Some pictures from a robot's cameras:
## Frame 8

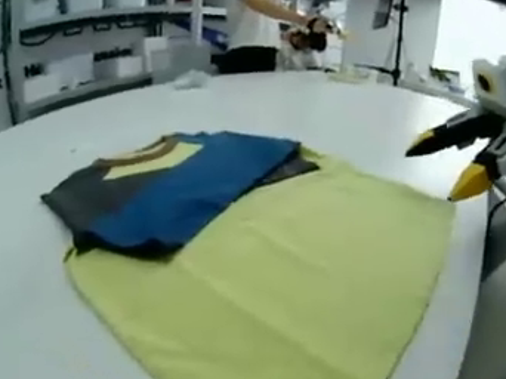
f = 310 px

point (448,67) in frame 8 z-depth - 433 centimeters
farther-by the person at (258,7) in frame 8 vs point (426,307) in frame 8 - 124 centimeters
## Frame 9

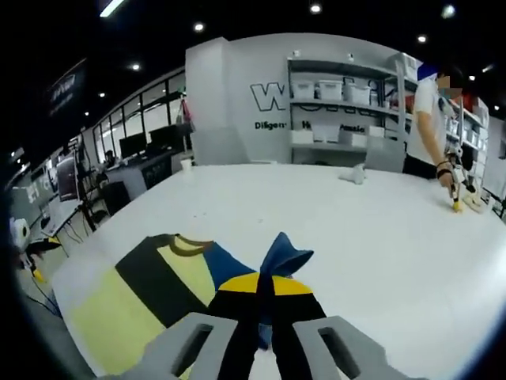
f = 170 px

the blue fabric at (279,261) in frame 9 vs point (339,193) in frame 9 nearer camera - the blue fabric at (279,261) in frame 9
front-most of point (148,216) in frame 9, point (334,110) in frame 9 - point (148,216) in frame 9
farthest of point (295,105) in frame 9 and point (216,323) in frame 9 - point (295,105) in frame 9
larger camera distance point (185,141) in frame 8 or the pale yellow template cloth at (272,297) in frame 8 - point (185,141) in frame 8
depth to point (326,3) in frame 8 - 433 centimeters
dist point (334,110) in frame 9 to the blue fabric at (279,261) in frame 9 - 263 centimeters
